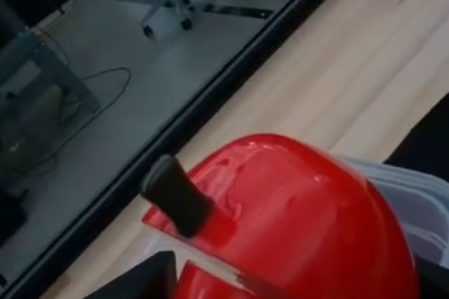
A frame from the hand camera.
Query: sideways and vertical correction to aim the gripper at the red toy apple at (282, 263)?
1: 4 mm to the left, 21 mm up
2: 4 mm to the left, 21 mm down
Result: 1
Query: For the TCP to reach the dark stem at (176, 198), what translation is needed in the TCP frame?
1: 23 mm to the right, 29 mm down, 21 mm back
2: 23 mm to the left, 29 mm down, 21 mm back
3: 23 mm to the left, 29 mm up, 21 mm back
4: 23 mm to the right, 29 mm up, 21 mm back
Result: 3
